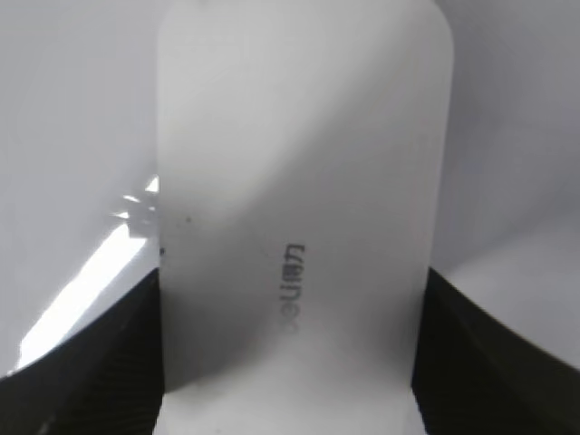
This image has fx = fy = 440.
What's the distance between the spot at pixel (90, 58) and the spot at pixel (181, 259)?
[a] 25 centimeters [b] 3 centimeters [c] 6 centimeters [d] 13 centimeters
c
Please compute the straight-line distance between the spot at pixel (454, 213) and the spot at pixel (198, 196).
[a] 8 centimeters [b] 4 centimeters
a
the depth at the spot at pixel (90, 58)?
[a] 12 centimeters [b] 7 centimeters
a
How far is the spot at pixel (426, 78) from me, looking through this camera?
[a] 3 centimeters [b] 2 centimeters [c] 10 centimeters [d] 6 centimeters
c
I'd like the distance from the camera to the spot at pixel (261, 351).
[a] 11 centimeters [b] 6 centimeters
a
